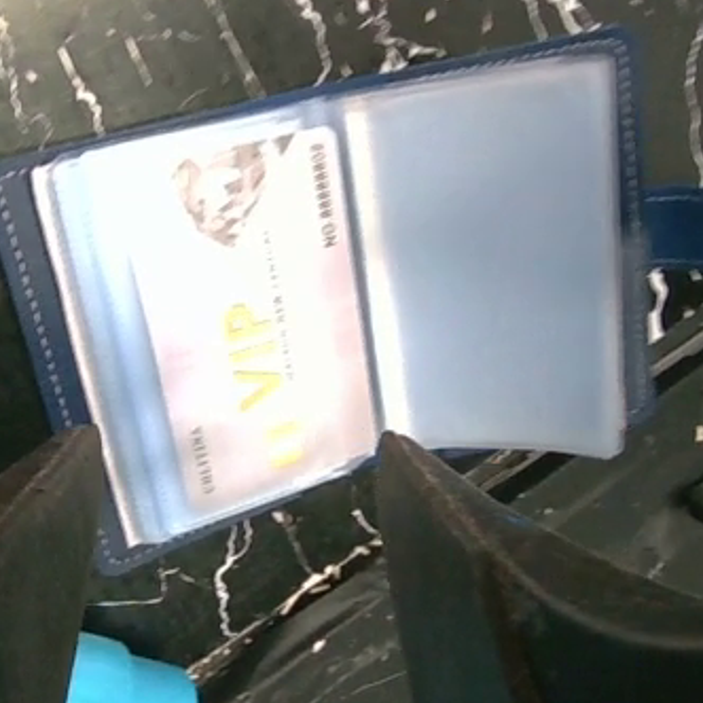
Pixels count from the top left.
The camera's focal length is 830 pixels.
Give me the width of the thin pale card @ (246, 272), please. (Unit: mm) Answer in JSON. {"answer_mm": 54}
Tell me the distance from the viewpoint to the thin pale card @ (246, 272). (Unit: mm) Answer in JSON. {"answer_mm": 197}
How long is it, the thin pale card @ (246, 272) (mm)? Answer in JSON. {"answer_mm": 88}
